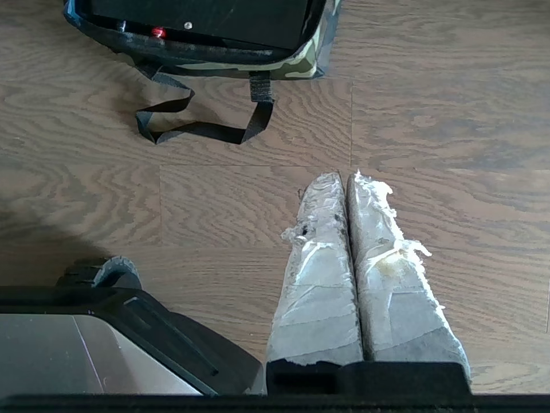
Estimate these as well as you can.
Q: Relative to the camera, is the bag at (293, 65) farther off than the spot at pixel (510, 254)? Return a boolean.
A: False
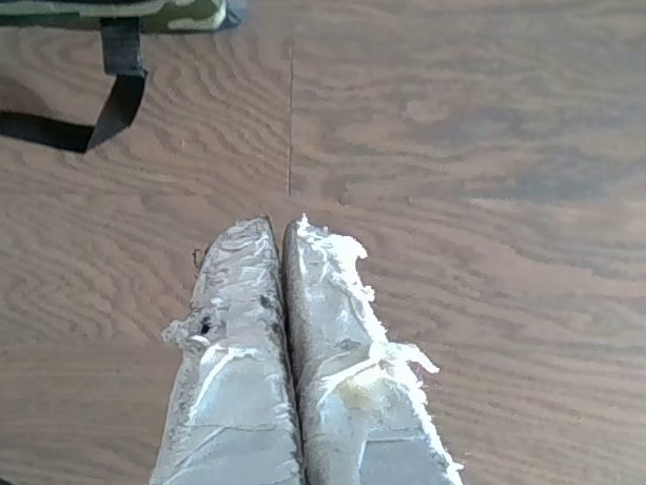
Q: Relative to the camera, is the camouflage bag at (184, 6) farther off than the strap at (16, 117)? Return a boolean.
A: False
